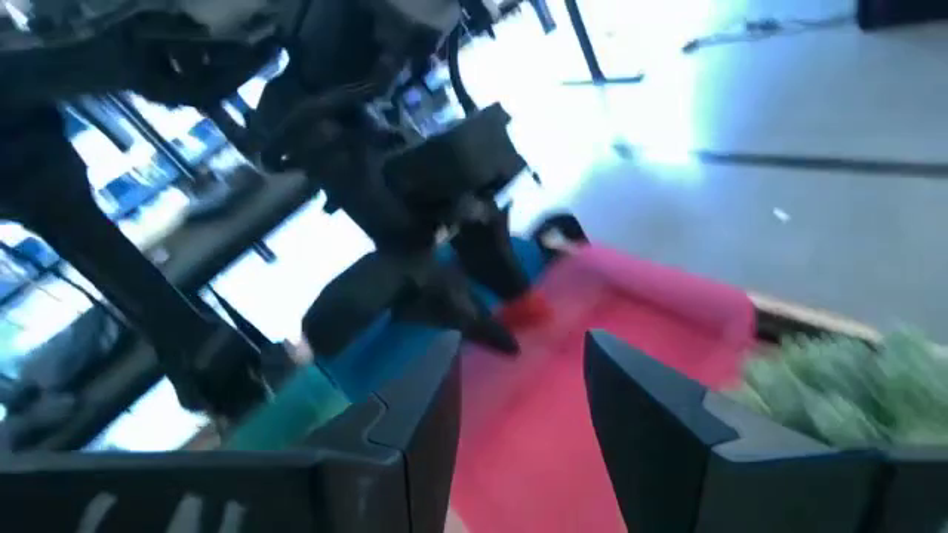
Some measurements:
Distance from the fingertips to the plant: 18.0 centimeters.
